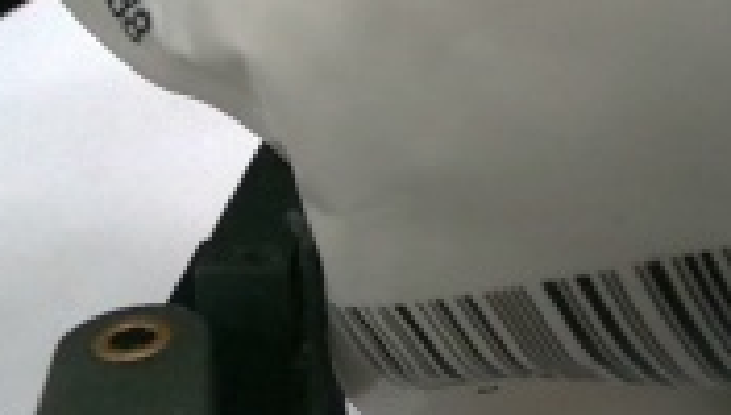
[request] what depth is pixel <429, 321> at
I need it in centimeters. Return JSON.
[reply] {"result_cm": 7.3}
[request] Tell me the distance between the camera and pixel <338, 159>. I need it in centimeters. Return JSON.
[reply] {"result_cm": 6.8}
[request] Let me know the depth of pixel <525, 22>. I need it in centimeters. Return JSON.
[reply] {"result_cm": 5.7}
[request] How far does the camera sit from pixel <442, 147>, in centimeters? Return JSON.
[reply] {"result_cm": 6.4}
